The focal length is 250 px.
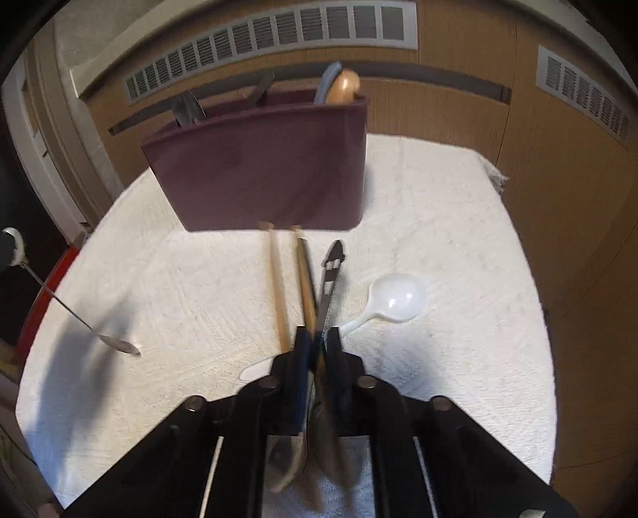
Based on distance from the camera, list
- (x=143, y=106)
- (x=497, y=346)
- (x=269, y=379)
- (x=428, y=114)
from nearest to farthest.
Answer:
(x=269, y=379)
(x=497, y=346)
(x=428, y=114)
(x=143, y=106)

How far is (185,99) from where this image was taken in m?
0.169

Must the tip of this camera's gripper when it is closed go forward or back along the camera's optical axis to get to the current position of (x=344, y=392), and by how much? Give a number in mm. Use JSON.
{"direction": "back", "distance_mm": 51}

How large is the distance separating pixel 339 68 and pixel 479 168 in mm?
226

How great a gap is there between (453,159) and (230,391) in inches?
13.90

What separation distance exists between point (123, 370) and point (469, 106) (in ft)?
1.650

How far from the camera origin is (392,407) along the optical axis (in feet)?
0.219

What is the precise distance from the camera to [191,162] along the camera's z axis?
15.8 centimetres

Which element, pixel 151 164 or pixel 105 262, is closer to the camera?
pixel 151 164

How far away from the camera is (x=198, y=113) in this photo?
0.182 meters

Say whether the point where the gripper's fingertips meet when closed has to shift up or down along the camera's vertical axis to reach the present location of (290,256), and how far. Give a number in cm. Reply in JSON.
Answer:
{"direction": "up", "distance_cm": 4.7}

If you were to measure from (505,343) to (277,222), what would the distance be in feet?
0.642

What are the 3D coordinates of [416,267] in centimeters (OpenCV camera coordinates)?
(7.2, -0.2, 16.7)

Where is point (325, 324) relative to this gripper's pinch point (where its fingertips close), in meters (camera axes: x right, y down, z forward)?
(0.003, -0.005, 0.013)

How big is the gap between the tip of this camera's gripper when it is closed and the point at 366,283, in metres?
0.055

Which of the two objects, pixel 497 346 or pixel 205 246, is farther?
pixel 205 246

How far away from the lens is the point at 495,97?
0.727ft

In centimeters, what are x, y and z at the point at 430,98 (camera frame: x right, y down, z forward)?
(16.4, -25.0, 26.3)

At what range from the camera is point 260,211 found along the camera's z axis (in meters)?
0.193

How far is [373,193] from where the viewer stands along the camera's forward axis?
22.9 centimetres

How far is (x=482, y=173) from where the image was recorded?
0.812 ft

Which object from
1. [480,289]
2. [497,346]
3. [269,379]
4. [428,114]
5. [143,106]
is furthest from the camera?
[143,106]

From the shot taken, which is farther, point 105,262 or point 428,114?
point 428,114

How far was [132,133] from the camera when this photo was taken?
0.407 metres

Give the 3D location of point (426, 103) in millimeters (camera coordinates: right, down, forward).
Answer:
(159, -245, 272)

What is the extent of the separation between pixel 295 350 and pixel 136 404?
0.131 meters

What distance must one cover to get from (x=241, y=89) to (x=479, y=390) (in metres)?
0.487
